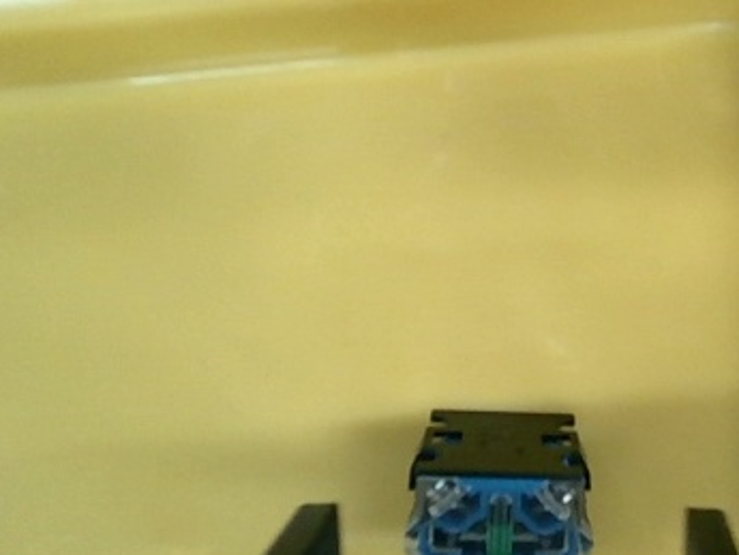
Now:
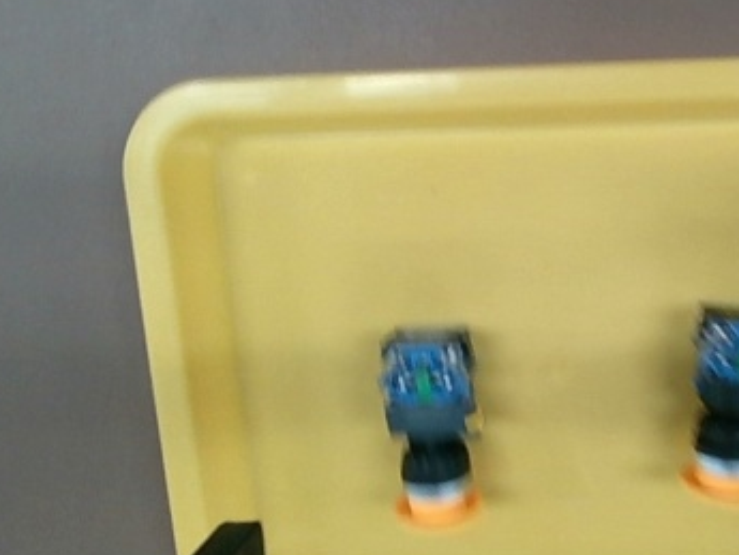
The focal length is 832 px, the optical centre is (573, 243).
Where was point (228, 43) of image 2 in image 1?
out of view
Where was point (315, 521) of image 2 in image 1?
out of view
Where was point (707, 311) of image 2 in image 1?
[438, 435]
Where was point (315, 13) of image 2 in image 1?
out of view
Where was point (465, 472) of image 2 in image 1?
out of view
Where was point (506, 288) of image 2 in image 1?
[59, 409]
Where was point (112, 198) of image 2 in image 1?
out of view
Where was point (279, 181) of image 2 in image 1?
out of view
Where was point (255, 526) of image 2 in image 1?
on the gripper
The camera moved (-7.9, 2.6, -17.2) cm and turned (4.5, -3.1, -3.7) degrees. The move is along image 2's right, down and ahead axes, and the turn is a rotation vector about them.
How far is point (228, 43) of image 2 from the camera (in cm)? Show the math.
In image 1: out of view, so can't triangulate
Depth by eye ≈ 34.4 cm
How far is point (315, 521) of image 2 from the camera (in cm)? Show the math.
In image 1: out of view, so can't triangulate
Depth by eye ≈ 38.2 cm
